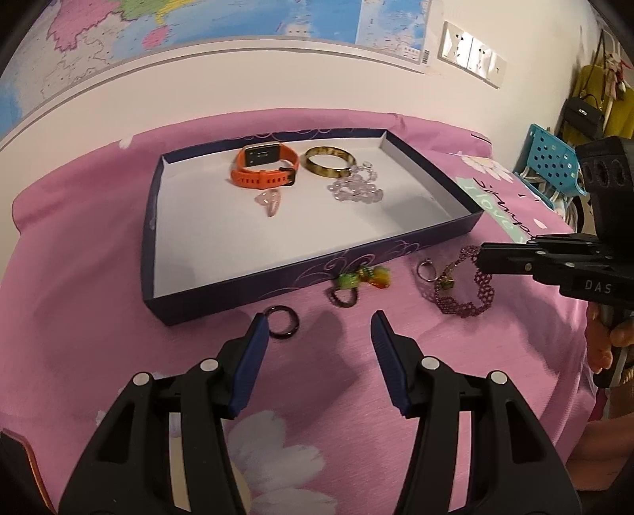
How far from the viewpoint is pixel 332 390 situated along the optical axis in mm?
119

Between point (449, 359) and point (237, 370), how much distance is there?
13.4 centimetres

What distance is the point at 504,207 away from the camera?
28.9 cm

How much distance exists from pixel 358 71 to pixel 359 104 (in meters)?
0.060

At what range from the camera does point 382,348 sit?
0.098 m

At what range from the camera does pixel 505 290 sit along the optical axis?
0.595 ft

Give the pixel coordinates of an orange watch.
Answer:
[264, 170]

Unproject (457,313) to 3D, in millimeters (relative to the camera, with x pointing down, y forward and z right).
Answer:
(44, 161, 105)

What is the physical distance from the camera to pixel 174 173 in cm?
22.1

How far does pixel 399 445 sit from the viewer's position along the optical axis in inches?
3.88

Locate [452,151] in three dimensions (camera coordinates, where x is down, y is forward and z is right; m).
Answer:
(-0.232, 0.452, 0.298)

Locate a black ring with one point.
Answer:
(282, 322)

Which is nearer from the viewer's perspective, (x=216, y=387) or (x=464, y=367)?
(x=216, y=387)

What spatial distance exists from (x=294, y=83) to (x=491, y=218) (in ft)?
1.073

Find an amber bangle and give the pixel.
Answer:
(328,167)

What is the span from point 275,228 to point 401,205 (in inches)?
5.23

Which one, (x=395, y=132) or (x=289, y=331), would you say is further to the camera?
(x=395, y=132)

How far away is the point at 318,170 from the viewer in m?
0.248

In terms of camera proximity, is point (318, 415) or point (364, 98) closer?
point (318, 415)

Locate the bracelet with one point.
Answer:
(463, 295)

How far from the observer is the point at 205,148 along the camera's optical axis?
0.225m
